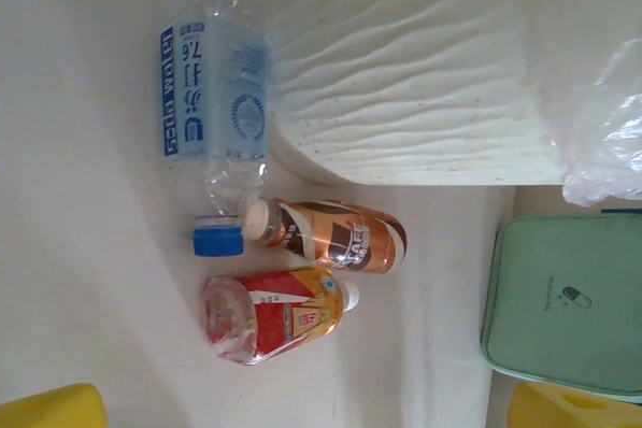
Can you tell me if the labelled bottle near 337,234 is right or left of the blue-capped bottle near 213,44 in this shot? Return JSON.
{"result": "right"}

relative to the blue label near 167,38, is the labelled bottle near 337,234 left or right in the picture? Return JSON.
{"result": "right"}

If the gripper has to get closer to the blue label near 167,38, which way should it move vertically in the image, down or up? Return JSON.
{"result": "up"}

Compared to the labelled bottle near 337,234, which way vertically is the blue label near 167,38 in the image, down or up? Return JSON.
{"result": "up"}

